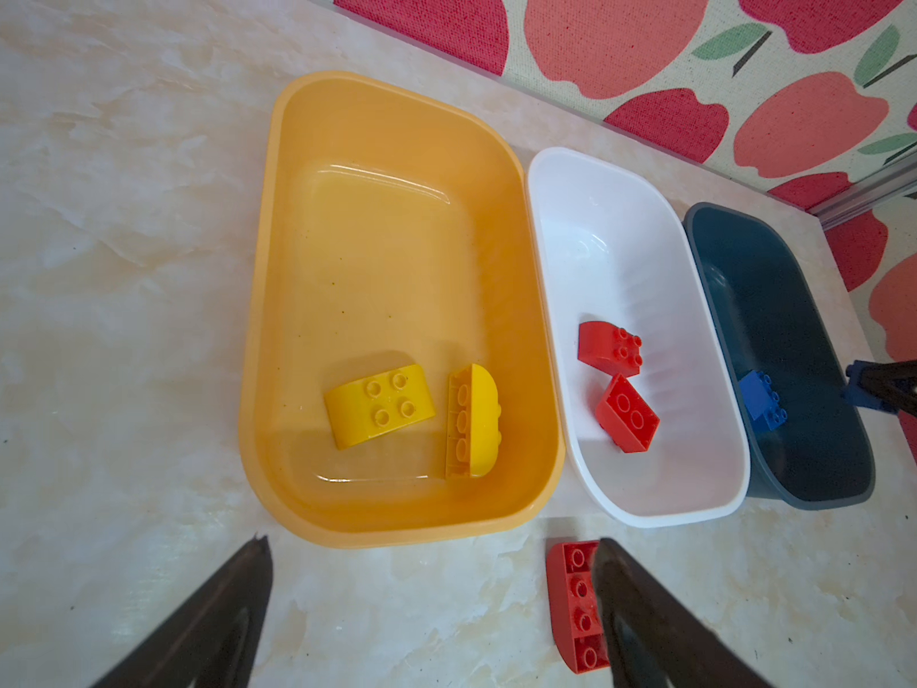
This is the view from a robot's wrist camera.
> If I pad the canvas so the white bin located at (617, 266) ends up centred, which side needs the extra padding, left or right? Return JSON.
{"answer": "right"}
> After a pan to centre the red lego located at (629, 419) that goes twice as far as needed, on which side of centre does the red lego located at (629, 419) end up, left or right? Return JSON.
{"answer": "left"}
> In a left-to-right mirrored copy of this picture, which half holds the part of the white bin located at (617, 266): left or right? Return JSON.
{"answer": "left"}
